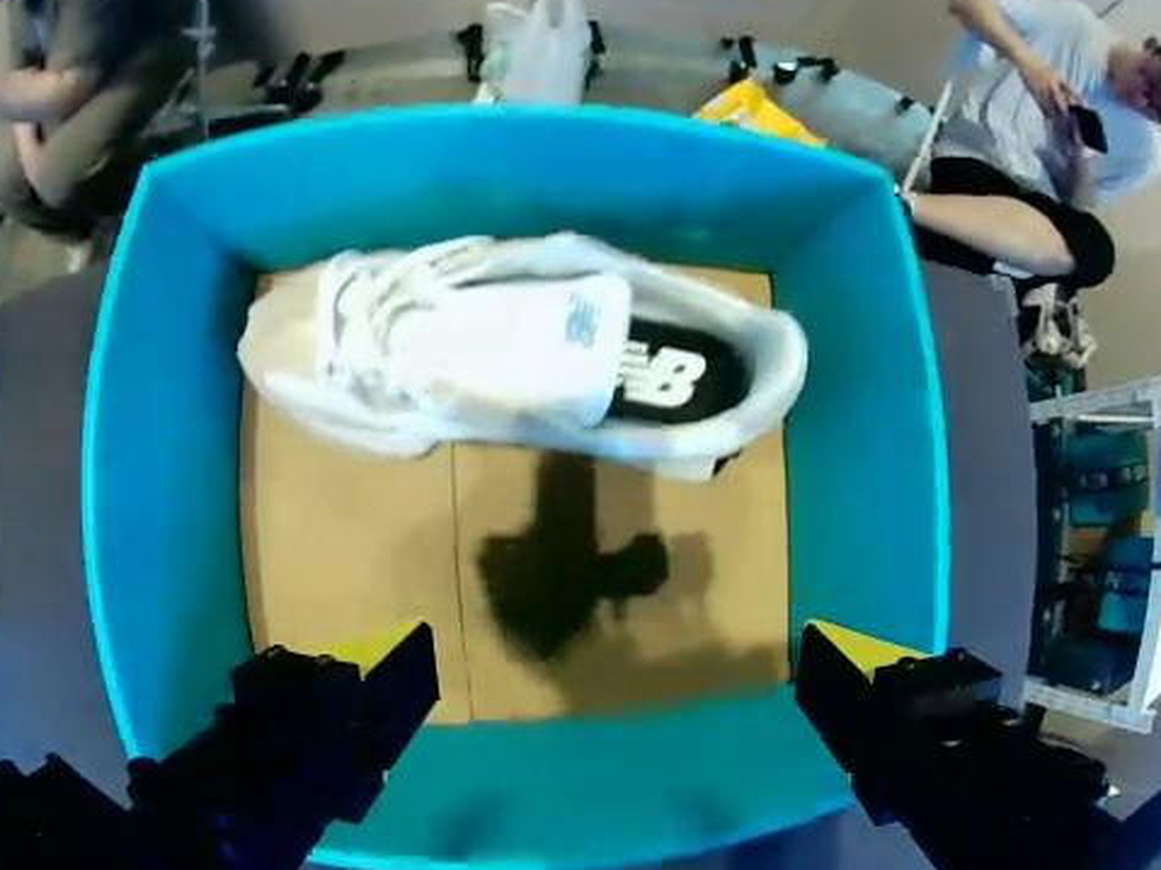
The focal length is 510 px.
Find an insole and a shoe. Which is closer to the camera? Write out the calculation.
Insole: pixel (677, 379), depth ≈ 26.7 cm
Shoe: pixel (553, 342), depth ≈ 19.5 cm
Compare the depths: 19.5 < 26.7
Closer: shoe
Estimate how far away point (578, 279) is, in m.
0.207
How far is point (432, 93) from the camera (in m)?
1.115
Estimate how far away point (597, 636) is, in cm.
28.9
